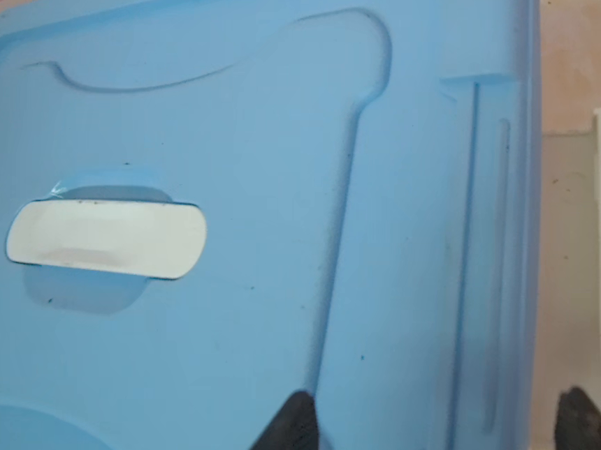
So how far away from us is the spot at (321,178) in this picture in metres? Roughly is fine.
0.15 meters
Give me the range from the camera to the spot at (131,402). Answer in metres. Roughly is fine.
0.18 meters
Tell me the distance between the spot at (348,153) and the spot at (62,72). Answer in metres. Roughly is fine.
0.18 meters
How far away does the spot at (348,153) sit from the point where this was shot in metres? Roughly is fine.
0.15 meters
